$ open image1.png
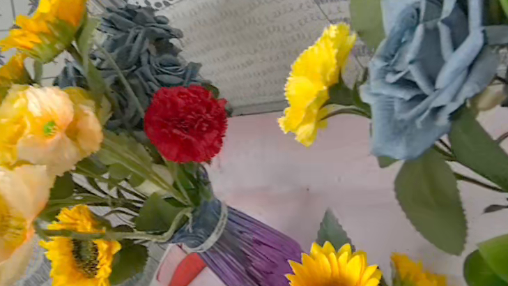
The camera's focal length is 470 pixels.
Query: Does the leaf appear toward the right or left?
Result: right
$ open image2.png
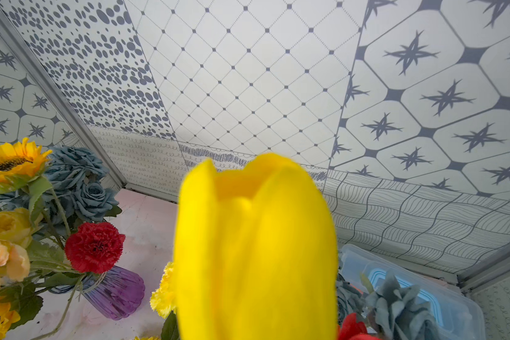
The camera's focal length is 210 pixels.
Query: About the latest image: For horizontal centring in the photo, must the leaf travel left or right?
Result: right
